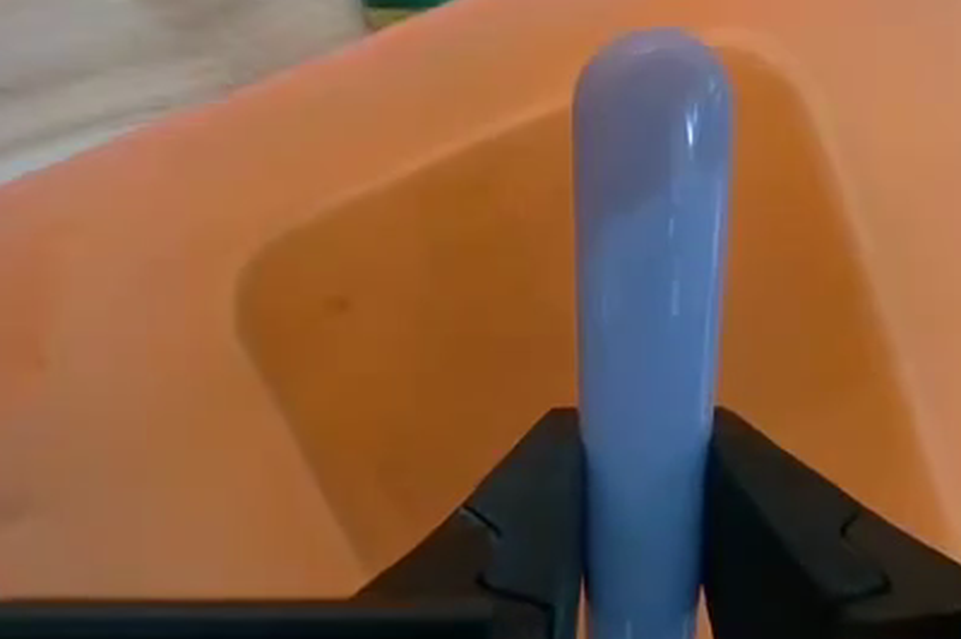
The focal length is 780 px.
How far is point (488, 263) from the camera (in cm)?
13.7
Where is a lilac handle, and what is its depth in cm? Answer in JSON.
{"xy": [652, 92], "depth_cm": 7.2}
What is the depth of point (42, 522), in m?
0.133
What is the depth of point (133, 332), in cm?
13.0
